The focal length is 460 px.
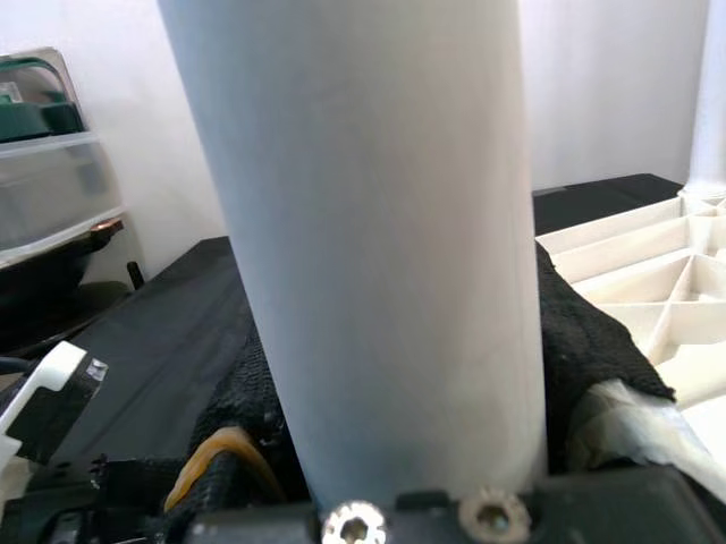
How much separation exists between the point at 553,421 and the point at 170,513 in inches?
2.10

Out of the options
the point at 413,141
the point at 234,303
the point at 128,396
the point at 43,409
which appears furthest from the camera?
the point at 234,303

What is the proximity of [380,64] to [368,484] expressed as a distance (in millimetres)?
52

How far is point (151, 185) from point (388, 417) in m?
0.888

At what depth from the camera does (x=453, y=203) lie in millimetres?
56

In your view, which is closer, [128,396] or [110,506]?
[110,506]

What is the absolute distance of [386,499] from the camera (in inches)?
2.41

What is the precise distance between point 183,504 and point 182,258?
681 mm

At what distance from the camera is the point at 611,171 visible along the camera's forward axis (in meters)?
0.866

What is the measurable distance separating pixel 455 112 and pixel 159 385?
16.50 inches

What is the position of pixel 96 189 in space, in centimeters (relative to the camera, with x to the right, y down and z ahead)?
(-46.1, -13.5, 79.6)

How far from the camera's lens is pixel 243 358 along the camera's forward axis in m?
0.072

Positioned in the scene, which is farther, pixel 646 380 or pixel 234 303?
pixel 234 303

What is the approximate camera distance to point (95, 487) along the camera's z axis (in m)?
0.213

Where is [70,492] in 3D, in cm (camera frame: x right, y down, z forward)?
(-13.1, 10.1, 20.6)

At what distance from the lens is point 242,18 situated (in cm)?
5.0

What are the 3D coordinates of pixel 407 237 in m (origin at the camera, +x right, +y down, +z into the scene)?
(0.006, -0.004, 0.056)

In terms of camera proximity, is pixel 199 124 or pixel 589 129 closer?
pixel 199 124

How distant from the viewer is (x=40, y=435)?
0.640 ft

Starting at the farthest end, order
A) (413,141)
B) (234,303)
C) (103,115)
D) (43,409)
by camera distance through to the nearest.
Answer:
(103,115)
(234,303)
(43,409)
(413,141)

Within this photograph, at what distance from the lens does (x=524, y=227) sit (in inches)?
2.52

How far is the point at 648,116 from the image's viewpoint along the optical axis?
0.830 m

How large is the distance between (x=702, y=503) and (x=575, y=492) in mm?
15
